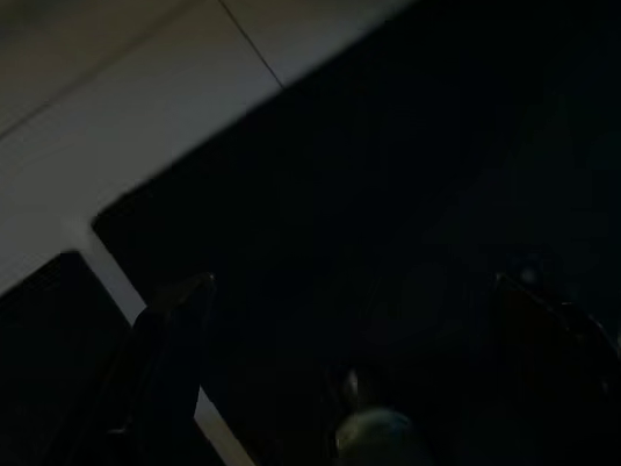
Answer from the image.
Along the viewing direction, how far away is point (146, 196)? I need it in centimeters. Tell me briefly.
The camera is separated from point (146, 196) by 59.9 centimetres.

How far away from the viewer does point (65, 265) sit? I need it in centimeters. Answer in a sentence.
From where the picture was taken, point (65, 265) is about 59.0 centimetres away.

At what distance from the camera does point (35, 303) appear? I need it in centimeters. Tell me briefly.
The photo places point (35, 303) at a depth of 58.5 centimetres.

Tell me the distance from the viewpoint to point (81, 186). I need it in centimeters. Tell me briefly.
From the lens, point (81, 186) is about 60.8 centimetres away.

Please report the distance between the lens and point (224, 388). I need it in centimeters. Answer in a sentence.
From where the picture was taken, point (224, 388) is about 55.8 centimetres away.

